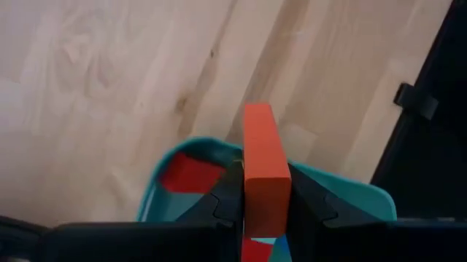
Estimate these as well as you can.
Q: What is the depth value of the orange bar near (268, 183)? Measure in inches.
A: About 2.9 inches
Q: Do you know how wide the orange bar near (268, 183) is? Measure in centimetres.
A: About 1.4 centimetres
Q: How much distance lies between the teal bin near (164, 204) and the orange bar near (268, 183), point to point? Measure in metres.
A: About 0.192 metres
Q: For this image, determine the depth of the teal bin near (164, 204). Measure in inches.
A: About 9.3 inches
